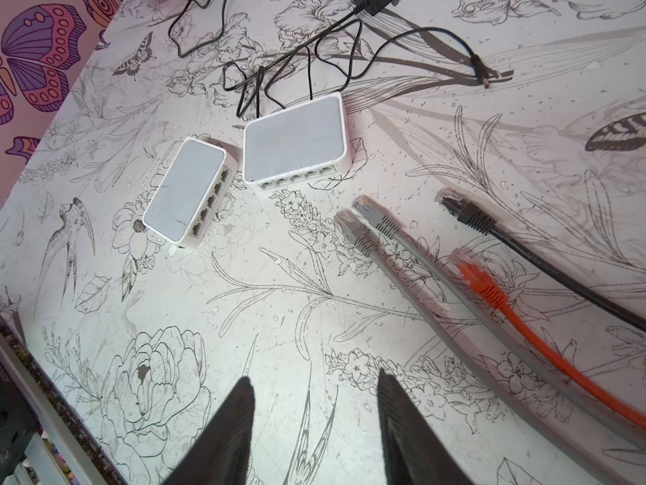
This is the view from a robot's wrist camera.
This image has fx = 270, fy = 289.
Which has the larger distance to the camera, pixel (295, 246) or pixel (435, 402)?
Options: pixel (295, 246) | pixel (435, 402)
pixel (295, 246)
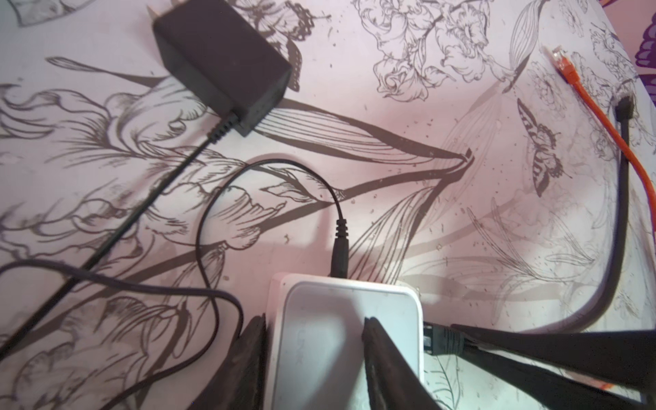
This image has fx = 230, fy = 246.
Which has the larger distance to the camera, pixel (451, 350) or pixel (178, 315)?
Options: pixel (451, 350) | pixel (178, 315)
pixel (451, 350)
